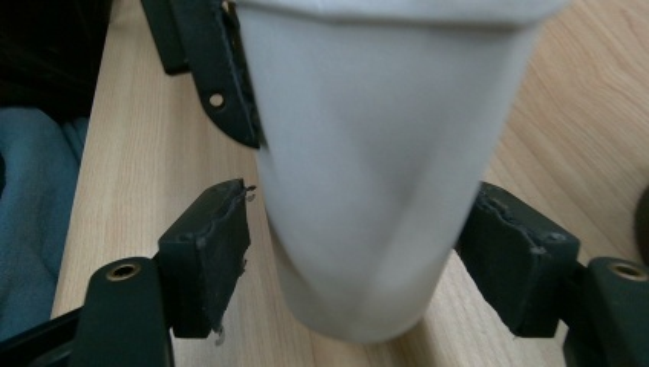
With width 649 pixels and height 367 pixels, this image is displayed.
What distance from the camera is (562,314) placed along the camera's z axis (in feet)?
0.219

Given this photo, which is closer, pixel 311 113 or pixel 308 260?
pixel 311 113

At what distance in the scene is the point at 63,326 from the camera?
0.204 feet

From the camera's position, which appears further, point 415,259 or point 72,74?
point 72,74

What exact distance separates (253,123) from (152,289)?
0.144 feet

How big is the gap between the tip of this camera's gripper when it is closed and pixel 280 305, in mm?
60

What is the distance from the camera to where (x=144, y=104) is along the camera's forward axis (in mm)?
221

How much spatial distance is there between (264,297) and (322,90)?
110mm

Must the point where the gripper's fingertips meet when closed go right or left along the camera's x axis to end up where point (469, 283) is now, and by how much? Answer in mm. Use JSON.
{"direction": "right", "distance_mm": 52}

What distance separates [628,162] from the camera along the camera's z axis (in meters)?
0.156

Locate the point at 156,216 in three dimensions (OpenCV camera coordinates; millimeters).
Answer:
(-88, 17, 175)

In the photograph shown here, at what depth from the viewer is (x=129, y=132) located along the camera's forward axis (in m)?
0.210

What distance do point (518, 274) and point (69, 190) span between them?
238 millimetres

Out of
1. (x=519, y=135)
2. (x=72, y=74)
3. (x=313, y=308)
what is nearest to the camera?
(x=313, y=308)

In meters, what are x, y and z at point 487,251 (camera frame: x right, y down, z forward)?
(0.040, 0.016, 0.081)

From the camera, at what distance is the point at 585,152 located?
6.38 inches

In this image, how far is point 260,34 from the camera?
63 millimetres

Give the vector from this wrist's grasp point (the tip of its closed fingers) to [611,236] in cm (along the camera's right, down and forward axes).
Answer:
(11.4, 1.4, 2.8)

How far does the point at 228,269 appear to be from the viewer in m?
0.084

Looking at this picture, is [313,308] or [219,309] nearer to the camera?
[219,309]

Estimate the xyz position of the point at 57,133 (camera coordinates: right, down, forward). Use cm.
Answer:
(-18.6, -3.6, 23.1)

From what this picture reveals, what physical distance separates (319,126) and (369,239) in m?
0.033

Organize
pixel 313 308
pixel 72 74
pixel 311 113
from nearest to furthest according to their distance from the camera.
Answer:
pixel 311 113 → pixel 313 308 → pixel 72 74

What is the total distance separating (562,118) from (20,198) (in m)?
0.285

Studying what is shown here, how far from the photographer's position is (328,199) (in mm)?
78

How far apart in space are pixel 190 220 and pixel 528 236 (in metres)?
0.074

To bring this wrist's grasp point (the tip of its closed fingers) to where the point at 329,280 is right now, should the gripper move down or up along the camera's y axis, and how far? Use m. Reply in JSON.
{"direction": "down", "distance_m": 0.020}
